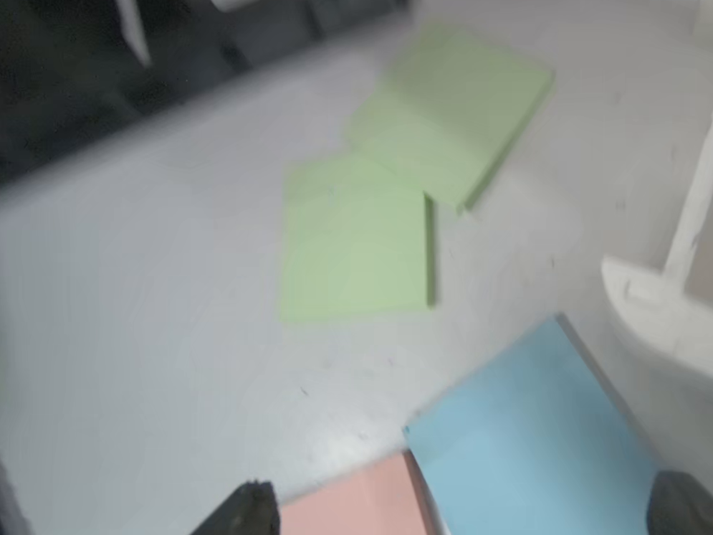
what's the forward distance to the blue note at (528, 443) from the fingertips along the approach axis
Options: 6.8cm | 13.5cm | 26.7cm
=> 6.8cm
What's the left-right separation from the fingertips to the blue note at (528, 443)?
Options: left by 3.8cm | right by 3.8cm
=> right by 3.8cm
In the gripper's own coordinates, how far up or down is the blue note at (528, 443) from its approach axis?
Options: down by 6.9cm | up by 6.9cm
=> down by 6.9cm
